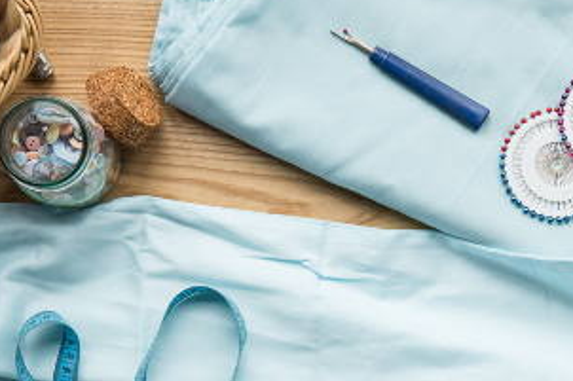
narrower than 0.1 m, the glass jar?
yep
